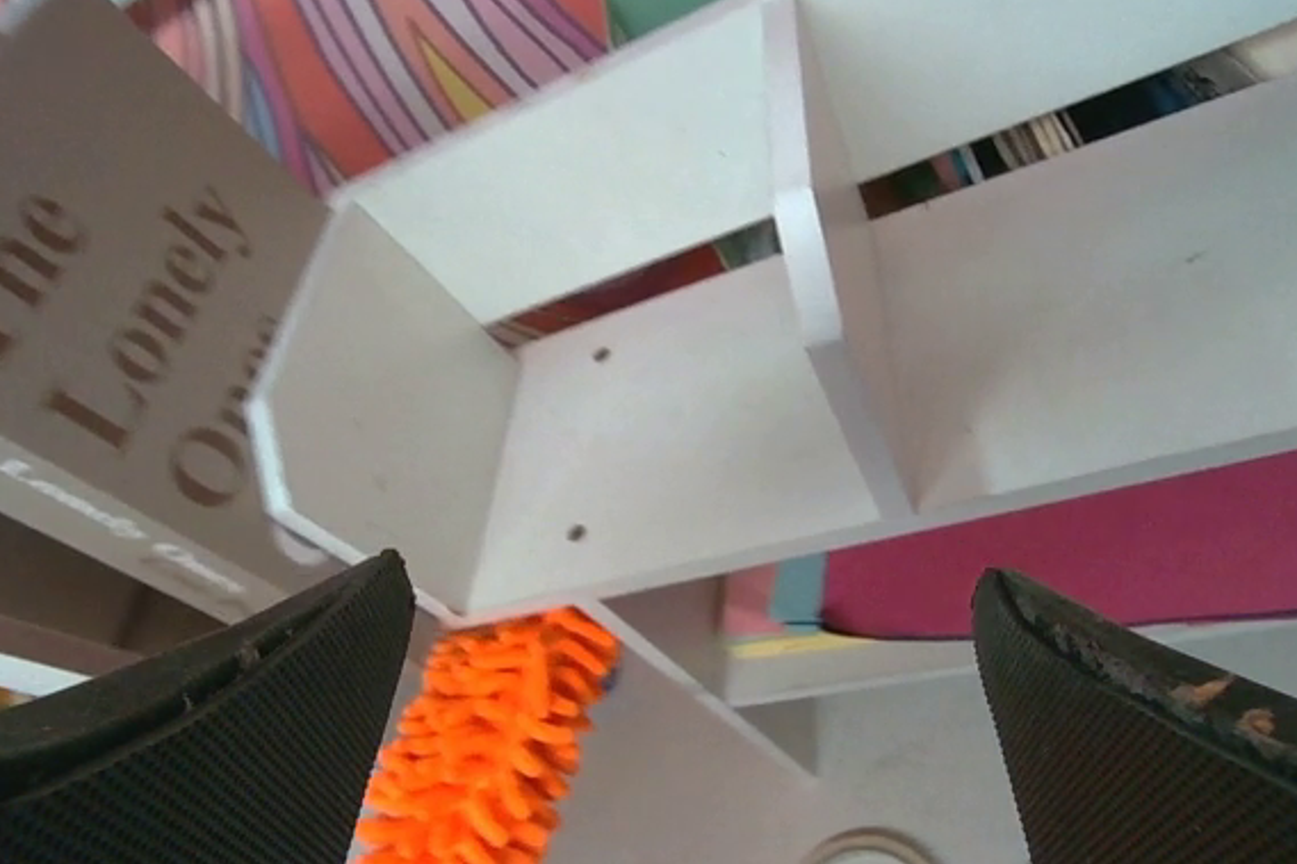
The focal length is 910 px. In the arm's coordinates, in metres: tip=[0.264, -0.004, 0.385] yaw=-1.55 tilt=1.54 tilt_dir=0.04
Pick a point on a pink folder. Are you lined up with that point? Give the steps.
Pink folder: pixel (1241, 541)
Going straight down, the gripper lands at: (918, 813)
Offset right in the image ≈ 0.115 m
Offset up in the image ≈ 0.121 m
Image right, in the arm's axes = (cos(yaw), sin(yaw)) = (cos(-1.55), sin(-1.55)) = (0.021, -1.000)
Image up, in the arm's axes = (-sin(yaw), cos(yaw)) = (1.000, 0.021)
Move = offset right · image right + offset up · image up = 0.115 · (0.021, -1.000) + 0.121 · (1.000, 0.021) = (0.123, -0.112) m
New position = tip + move = (0.264, -0.004) + (0.123, -0.112) = (0.387, -0.116) m
Length of the move = √(0.123² + (-0.112)²) = 0.166 m
Lined up (within 0.02 m)? 0.166 ≥ 0.02, so no
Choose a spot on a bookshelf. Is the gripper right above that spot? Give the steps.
Bookshelf: pixel (1161, 302)
Going straight down, the gripper lands at: (918, 813)
Offset right in the image ≈ 0.103 m
Offset up in the image ≈ 0.148 m
Image right, in the arm's axes = (cos(yaw), sin(yaw)) = (cos(-1.55), sin(-1.55)) = (0.021, -1.000)
Image up, in the arm's axes = (-sin(yaw), cos(yaw)) = (1.000, 0.021)
Move = offset right · image right + offset up · image up = 0.103 · (0.021, -1.000) + 0.148 · (1.000, 0.021) = (0.150, -0.100) m
New position = tip + move = (0.264, -0.004) + (0.150, -0.100) = (0.414, -0.104) m
Length of the move = √(0.150² + (-0.100)²) = 0.180 m
Lined up (within 0.02 m)? 0.180 ≥ 0.02, so no
